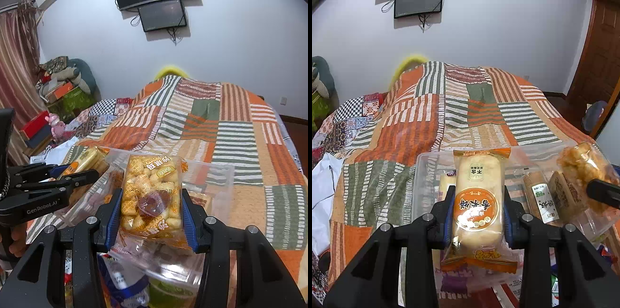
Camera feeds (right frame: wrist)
how far away is the spot at pixel (403, 216) from the long orange-and-white rice cracker packet @ (478, 204)
Give it in millimeters. Approx. 152 mm
Tell me which of the spot at pixel (413, 40) and the long orange-and-white rice cracker packet @ (478, 204) sits nearer to the lens. The long orange-and-white rice cracker packet @ (478, 204)
So how far away from us is the spot at pixel (403, 216) in this picture (millimeters)? Approx. 188 mm
I want the one farther from the camera, the spot at pixel (596, 126) or the spot at pixel (462, 58). The spot at pixel (462, 58)
